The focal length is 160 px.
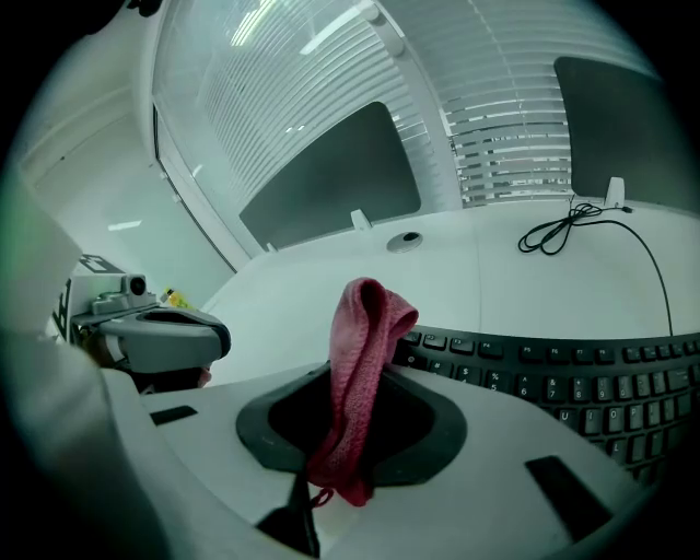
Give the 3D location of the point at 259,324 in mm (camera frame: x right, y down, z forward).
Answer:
(-191, 88, 304)

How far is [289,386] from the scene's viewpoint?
0.231 ft

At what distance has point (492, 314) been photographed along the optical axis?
0.125 m

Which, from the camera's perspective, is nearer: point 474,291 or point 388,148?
point 474,291

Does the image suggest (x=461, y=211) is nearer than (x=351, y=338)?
No

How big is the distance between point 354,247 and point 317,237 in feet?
0.758

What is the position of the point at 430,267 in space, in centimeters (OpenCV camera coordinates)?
(10.4, -1.9, 21.2)

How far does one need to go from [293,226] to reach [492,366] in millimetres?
621

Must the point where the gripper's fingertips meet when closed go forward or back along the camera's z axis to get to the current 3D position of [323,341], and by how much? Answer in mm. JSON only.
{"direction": "forward", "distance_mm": 91}

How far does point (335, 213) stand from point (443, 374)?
1.452ft

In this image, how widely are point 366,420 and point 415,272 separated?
18.5cm

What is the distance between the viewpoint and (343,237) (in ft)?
1.491

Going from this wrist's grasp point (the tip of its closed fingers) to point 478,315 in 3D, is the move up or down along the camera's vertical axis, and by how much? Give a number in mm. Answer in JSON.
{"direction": "up", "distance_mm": 21}

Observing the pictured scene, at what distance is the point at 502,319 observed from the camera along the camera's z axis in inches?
4.56

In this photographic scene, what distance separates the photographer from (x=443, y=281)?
0.603 feet

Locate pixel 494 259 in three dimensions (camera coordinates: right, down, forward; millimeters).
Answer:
(174, -27, 166)

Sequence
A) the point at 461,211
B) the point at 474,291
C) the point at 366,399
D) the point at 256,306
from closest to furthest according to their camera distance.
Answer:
the point at 366,399 < the point at 474,291 < the point at 461,211 < the point at 256,306

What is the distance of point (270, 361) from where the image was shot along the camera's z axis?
0.210 metres

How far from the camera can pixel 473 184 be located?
0.260m

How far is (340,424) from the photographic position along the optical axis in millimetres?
85

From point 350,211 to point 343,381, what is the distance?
0.404 metres

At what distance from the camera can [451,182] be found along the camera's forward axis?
0.272 meters

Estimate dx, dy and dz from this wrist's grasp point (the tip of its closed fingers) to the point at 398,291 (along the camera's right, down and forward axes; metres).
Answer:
(0.065, -0.040, 0.101)

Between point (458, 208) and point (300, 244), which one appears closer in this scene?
point (458, 208)

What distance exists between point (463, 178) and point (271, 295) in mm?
497

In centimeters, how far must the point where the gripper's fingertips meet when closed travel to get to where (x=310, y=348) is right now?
10.9

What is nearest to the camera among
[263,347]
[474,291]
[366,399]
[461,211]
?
[366,399]
